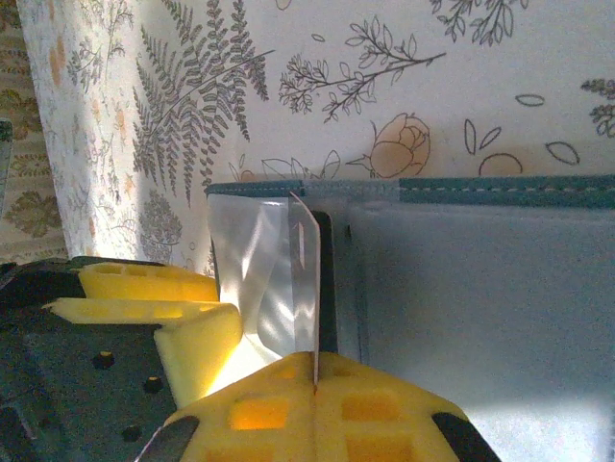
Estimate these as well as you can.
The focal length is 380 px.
[request] How far is point 333,31 from point 363,27? (in cm) No need to be exact.
[reply] 1
[request] Can you tell how far point 333,31 is from the camera? (in cm) No need to be exact.
[reply] 11
[request] What depth does the camera see point 47,248 at? (in cm) No need to be exact.
[reply] 56
